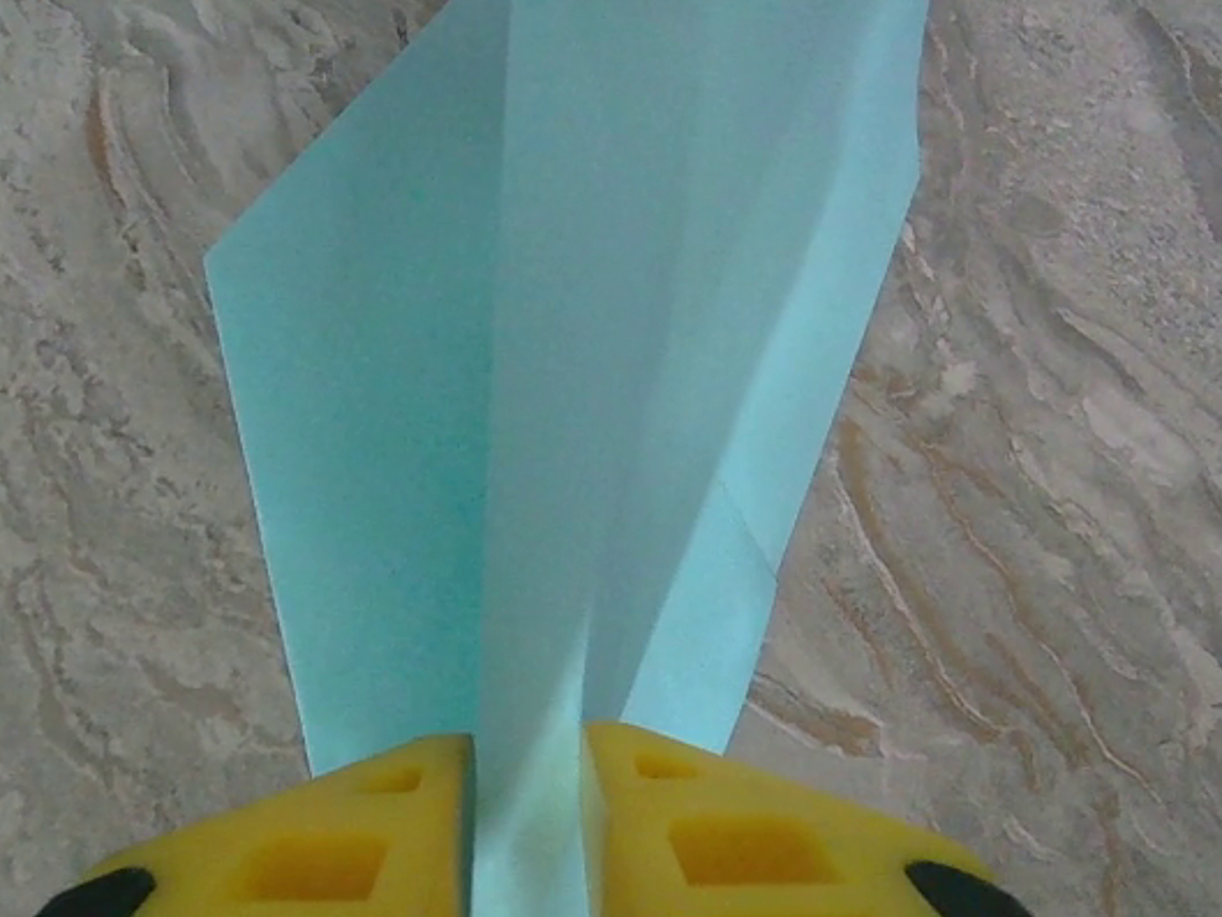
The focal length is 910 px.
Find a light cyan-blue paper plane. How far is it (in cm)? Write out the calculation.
Location: (437, 405)
Endpoints: (208, 261), (813, 462)
Span in pixels = √((813 − 208)² + (462 − 261)²) = 638 px
Real span ≈ 10.0 cm
Depth = focal length × real span / span in pixels = 910 × 10.0 / 638 = 14.3 cm
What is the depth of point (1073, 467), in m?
0.16
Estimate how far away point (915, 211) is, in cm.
17.8
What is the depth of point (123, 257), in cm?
13.3
